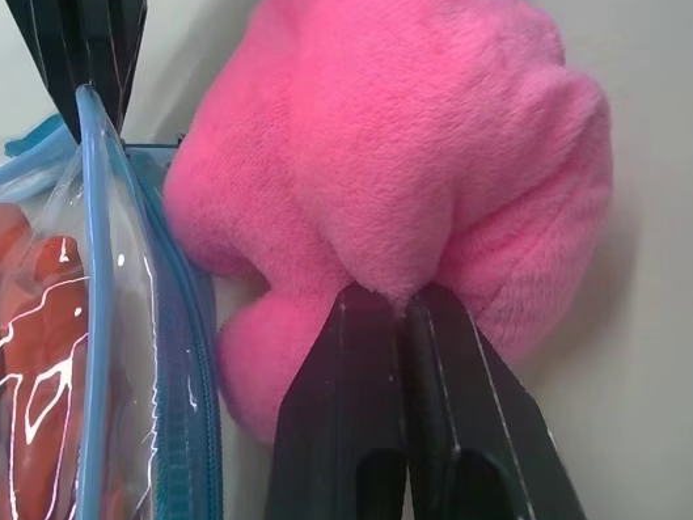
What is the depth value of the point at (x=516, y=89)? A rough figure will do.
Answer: It's about 8 centimeters away.
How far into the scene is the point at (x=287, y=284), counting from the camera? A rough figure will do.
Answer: Maybe 10 centimeters.
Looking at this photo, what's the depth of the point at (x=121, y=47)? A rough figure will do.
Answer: I'd estimate 14 centimeters.
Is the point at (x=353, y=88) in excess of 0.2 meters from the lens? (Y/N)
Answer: N
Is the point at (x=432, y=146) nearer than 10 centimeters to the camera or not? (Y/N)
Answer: Y
